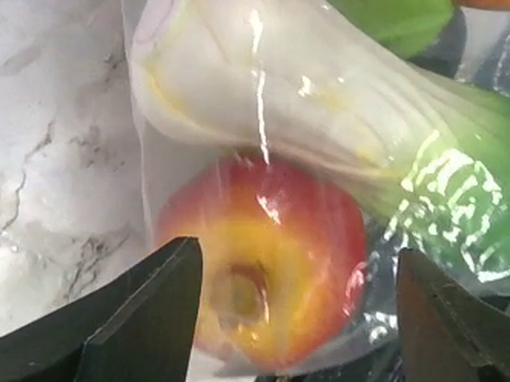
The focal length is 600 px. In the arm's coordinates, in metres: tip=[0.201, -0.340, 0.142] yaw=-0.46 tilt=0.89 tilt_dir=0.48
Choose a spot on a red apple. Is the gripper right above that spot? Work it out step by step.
Red apple: at (278, 232)
Spot straight below the gripper: (217, 228)
Offset right in the image ≈ 0.017 m
Offset up in the image ≈ -0.002 m
Image right, in the arm's axes = (cos(yaw), sin(yaw)) = (cos(-0.46), sin(-0.46)) = (0.896, -0.444)
Image up, in the arm's axes = (-sin(yaw), cos(yaw)) = (0.444, 0.896)
Move = offset right * image right + offset up * image up = 0.017 * (0.896, -0.444) + (-0.002) * (0.444, 0.896) = (0.014, -0.009) m
Target = tip + move = (0.201, -0.340) + (0.014, -0.009) = (0.215, -0.349) m
Length of the move = sqrt(0.014^2 + (-0.009)^2) = 0.017 m
Lined up (within 0.02 m)? 0.017 < 0.02, so yes
